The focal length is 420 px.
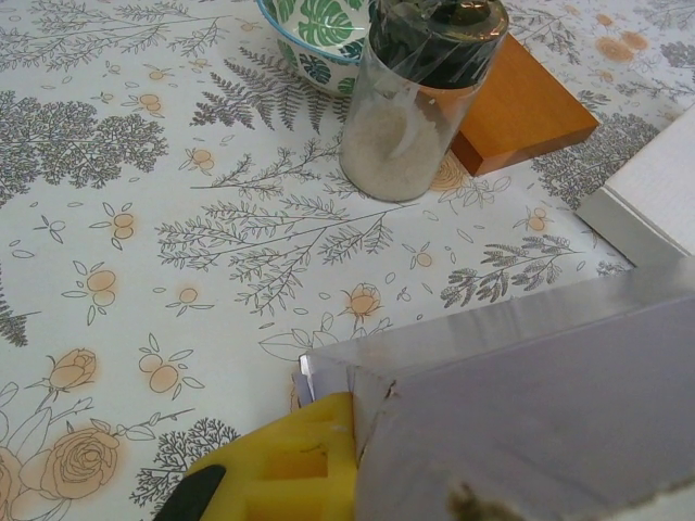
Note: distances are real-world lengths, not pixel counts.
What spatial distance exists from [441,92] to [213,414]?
18.1 centimetres

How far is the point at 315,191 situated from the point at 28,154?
0.539ft

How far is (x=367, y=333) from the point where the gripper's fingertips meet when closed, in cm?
12.8

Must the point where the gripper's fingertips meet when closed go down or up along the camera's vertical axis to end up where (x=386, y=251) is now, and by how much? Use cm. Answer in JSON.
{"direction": "up", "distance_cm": 4.0}

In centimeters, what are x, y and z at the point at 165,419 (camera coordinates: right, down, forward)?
(-8.1, 7.0, 18.4)

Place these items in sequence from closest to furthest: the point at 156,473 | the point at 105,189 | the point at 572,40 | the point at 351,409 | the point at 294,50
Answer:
the point at 351,409, the point at 156,473, the point at 105,189, the point at 294,50, the point at 572,40

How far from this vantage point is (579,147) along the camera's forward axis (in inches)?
13.08

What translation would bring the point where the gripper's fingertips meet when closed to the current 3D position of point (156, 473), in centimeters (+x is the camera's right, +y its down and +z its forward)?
(-8.2, 5.4, 8.0)

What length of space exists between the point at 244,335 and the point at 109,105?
0.179 m

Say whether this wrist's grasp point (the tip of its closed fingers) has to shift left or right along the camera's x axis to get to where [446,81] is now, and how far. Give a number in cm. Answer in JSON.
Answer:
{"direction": "right", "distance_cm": 4.2}

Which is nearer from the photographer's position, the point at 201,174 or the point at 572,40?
the point at 201,174

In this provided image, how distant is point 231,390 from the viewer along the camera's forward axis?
0.641 feet

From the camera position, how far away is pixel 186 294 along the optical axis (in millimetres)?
214

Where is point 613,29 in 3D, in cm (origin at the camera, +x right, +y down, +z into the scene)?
(27.6, -24.4, 44.2)

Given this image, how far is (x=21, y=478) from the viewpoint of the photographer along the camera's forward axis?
0.541 feet

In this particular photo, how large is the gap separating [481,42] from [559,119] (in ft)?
0.550

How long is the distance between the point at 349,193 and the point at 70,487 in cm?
19.9

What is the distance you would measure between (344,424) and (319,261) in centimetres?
16.6

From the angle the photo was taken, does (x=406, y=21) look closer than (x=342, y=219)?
Yes

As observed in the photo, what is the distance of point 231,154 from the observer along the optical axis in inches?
10.44

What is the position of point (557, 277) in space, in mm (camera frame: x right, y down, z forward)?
(129, 10, 263)

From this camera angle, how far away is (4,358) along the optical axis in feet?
0.606

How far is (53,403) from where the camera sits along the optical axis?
0.589 ft

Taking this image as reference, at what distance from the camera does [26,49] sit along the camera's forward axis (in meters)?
0.278

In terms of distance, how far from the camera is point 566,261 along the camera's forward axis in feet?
0.889

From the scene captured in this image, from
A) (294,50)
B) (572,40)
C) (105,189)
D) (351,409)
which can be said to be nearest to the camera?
(351,409)

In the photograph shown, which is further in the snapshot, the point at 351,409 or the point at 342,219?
the point at 342,219
